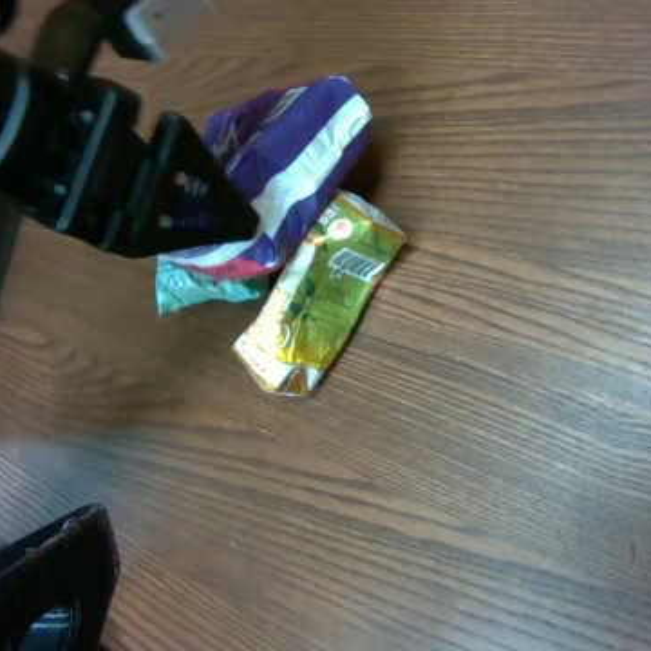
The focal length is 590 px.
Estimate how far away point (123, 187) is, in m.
0.259
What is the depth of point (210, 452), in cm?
44.5
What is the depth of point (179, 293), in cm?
44.5
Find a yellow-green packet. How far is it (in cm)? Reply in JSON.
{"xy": [286, 349], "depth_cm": 36.9}
